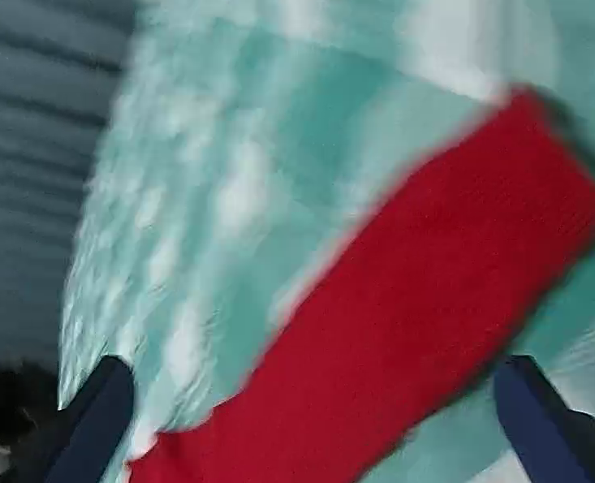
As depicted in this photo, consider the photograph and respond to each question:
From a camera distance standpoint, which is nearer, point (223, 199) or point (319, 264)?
point (319, 264)

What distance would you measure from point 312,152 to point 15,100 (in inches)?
88.38

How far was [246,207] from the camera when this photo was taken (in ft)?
1.255

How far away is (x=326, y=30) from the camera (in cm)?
31.0

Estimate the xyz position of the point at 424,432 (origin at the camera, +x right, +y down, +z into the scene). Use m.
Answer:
(0.050, 0.076, 0.185)

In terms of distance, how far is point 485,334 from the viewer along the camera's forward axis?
170mm

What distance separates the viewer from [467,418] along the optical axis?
16.8cm

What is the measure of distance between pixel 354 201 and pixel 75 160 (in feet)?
7.575

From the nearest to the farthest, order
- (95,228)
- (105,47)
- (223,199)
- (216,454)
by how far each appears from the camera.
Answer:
(216,454)
(223,199)
(95,228)
(105,47)

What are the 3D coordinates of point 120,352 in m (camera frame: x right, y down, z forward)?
(-0.249, 0.157, 0.663)

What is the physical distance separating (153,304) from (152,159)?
0.252 metres

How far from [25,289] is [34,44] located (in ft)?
4.231

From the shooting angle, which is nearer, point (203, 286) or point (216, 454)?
point (216, 454)

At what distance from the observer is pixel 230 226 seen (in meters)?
0.405

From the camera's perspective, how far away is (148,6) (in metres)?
1.256

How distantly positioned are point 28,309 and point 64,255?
0.410 metres

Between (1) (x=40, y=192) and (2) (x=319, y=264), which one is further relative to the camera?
(1) (x=40, y=192)

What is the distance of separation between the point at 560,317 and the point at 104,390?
136 mm

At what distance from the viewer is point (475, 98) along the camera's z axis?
0.197 metres

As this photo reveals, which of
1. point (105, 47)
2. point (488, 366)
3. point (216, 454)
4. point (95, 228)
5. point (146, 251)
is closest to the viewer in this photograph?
point (488, 366)

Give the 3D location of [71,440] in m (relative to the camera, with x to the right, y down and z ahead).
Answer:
(-0.043, 0.038, 0.082)

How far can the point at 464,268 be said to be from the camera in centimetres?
18.5

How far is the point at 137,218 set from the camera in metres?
0.732
